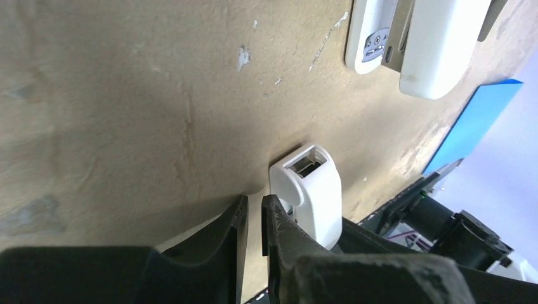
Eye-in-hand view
**Estimate the distance between the camera and the stapler seen at [413, 36]. I need it in cm. Reply in plain English.**
10 centimeters.

**State the lateral offset of the stapler seen at [413, 36] with respect to the gripper tips. I need it in cm. Reply in plain English.**
6 centimeters to the right, more or less.

